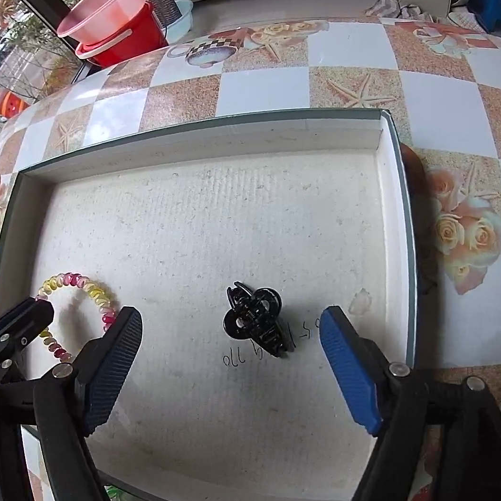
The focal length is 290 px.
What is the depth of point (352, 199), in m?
0.148
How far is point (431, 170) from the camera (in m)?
0.138
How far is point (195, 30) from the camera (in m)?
1.150
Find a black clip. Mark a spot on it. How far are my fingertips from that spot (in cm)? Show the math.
Where the fingertips would meet: pixel (232, 316), depth ≈ 12.9 cm
Black clip: pixel (251, 317), depth ≈ 12.9 cm
Forward = object depth - fingertip depth = 12.9 - 12.9 = 0.0 cm
Right of the fingertips ≈ 0.9 cm
Down from the fingertips ≈ 0.1 cm
Straight-line distance = √(forward² + right² + down²) = √(0.0² + 0.9² + 0.1²) = 0.9 cm
